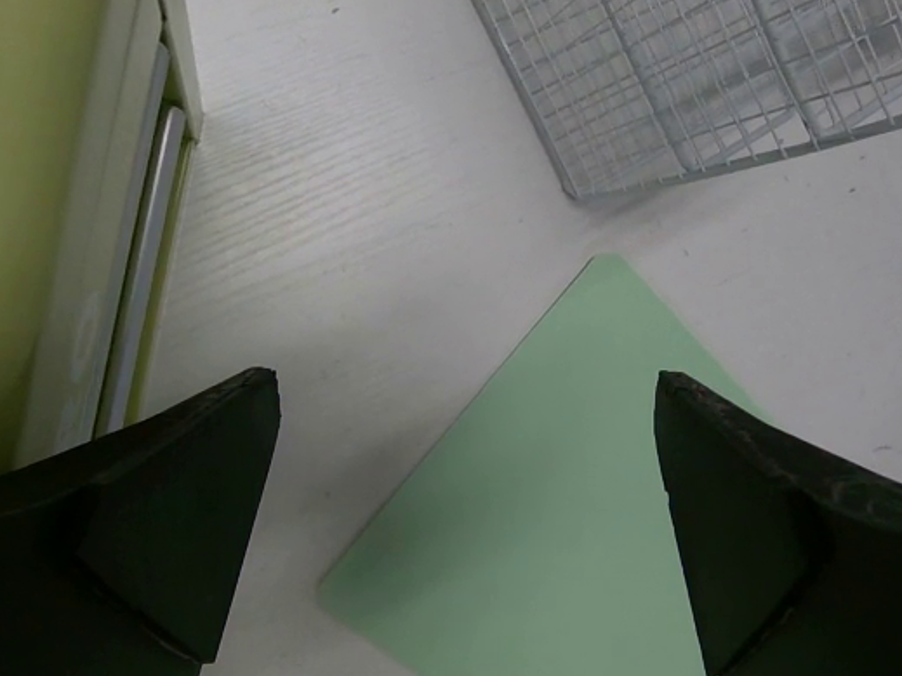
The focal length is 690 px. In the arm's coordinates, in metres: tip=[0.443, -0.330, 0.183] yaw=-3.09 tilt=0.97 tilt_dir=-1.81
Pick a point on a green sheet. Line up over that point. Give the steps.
Green sheet: at (513, 576)
Where the gripper would land: (333, 356)
Error right in the image ~ 0.088 m
Error up in the image ~ -0.109 m
Image right, in the arm's axes = (cos(yaw), sin(yaw)) = (cos(-3.09), sin(-3.09)) = (-0.999, -0.052)
Image up, in the arm's axes = (-sin(yaw), cos(yaw)) = (0.052, -0.999)
Move = error right * image right + error up * image up = 0.088 * (-0.999, -0.052) + (-0.109) * (0.052, -0.999) = (-0.094, 0.104) m
New position = tip + move = (0.443, -0.330) + (-0.094, 0.104) = (0.349, -0.226) m
Length of the move = sqrt((-0.094)**2 + 0.104**2) = 0.140 m
Lined up before moving (within 0.02 m)? 0.140 >= 0.02, so no
